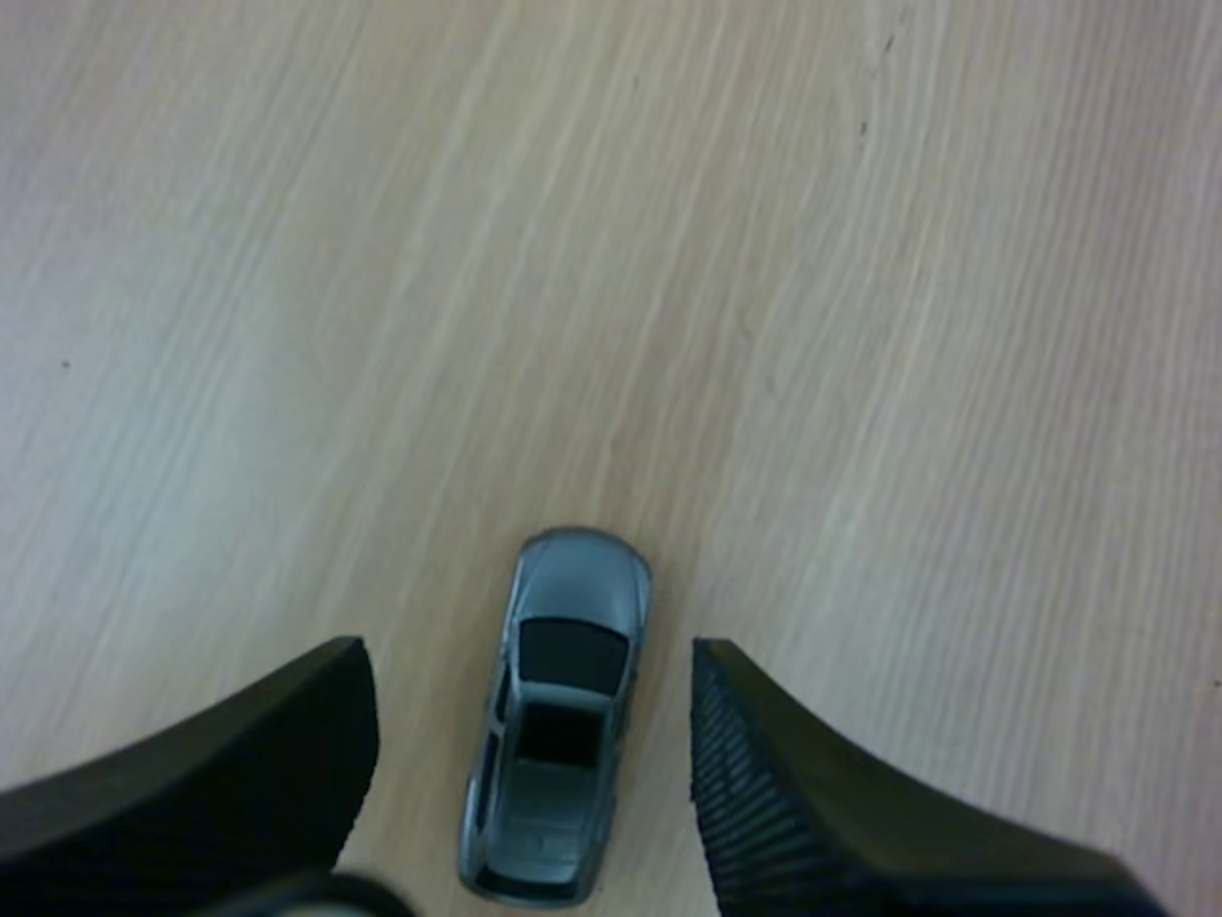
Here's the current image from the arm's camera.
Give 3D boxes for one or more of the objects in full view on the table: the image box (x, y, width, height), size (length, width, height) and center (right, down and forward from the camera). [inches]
- gray toy car: [458, 529, 193, 378], [2.5, 1.0, 0.8], [-0.4, 1.8, 5.4] in

